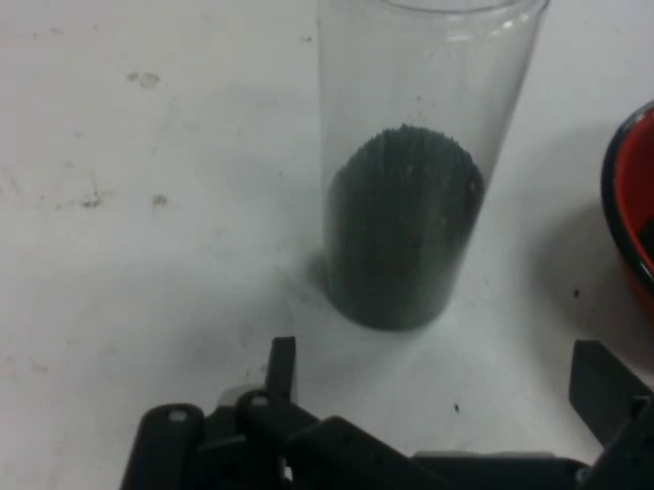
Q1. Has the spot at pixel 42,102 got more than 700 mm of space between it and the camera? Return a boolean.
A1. false

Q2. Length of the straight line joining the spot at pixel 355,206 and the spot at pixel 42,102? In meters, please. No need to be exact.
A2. 0.24 m

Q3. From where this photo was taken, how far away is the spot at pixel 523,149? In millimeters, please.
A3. 346 mm

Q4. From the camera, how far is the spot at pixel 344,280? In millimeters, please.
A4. 264 mm

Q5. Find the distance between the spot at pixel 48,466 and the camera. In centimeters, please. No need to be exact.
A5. 25 cm

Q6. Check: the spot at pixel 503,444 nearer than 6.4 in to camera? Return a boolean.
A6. false

